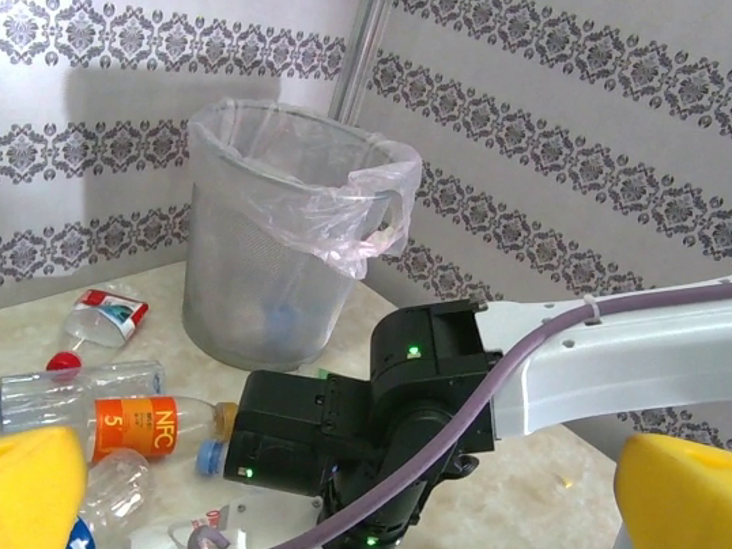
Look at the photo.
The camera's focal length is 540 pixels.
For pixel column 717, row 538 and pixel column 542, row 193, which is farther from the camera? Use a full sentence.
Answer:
Of pixel column 717, row 538 and pixel column 542, row 193, the one with the larger depth is pixel column 542, row 193.
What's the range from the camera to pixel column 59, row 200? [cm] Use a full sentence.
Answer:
The camera is separated from pixel column 59, row 200 by 63.0 cm.
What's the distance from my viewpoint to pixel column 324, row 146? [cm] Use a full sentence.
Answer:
Along the camera's viewing axis, pixel column 324, row 146 is 74.8 cm out.
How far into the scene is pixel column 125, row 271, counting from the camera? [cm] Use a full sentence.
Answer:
From the lens, pixel column 125, row 271 is about 76.9 cm away.
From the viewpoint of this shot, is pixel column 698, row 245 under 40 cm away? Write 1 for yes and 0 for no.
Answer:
0
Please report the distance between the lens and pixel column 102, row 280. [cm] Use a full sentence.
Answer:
In camera coordinates, pixel column 102, row 280 has a depth of 74.4 cm.
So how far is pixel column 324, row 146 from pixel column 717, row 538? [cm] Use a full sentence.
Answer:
The estimated distance from pixel column 717, row 538 to pixel column 324, row 146 is 71.7 cm.
